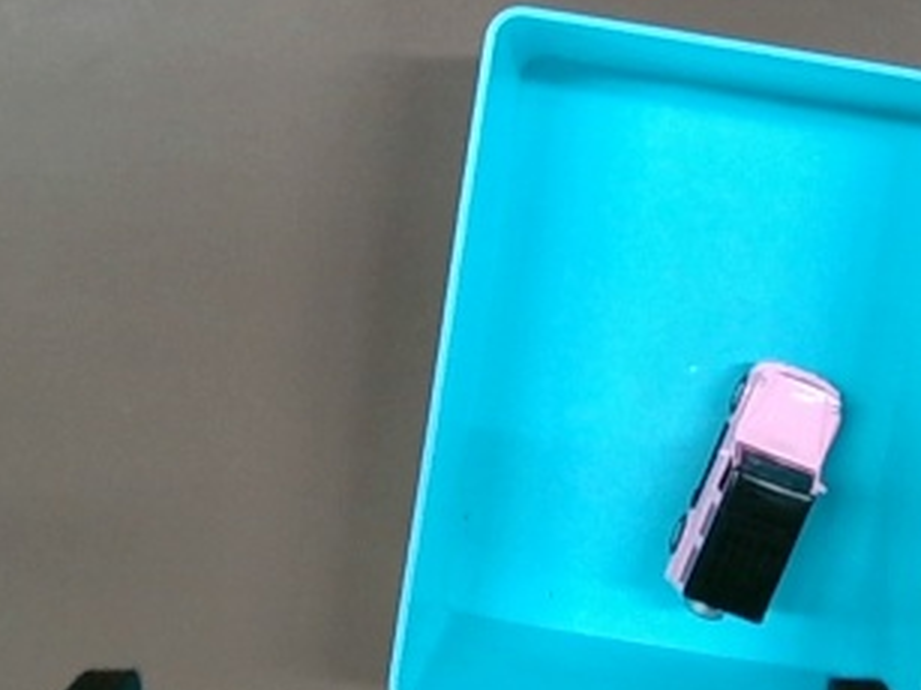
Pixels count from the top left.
The actual length of the car located at (739, 529) is close to 5.2 in.
A gripper closing on the car located at (739, 529) needs an opening of about 2.1 in.
In this image, the depth of the car located at (739, 529) is roughly 22.1 in.
